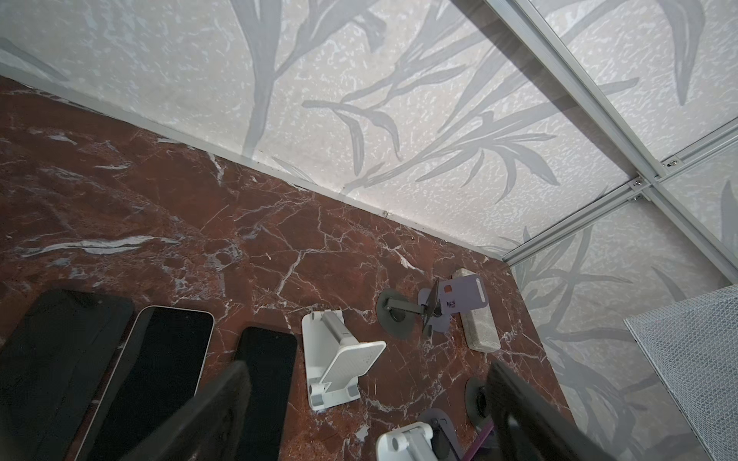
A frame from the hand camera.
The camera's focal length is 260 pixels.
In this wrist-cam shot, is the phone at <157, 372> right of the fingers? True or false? false
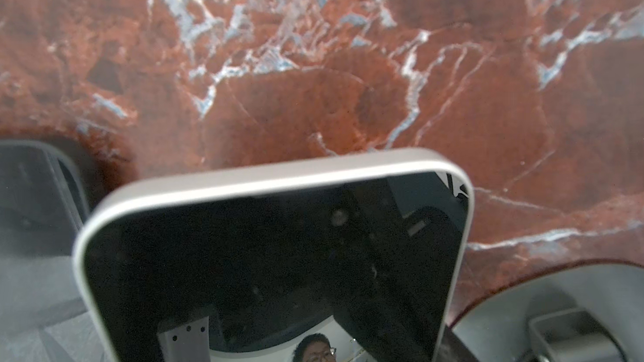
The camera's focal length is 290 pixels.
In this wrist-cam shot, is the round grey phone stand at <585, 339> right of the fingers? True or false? true
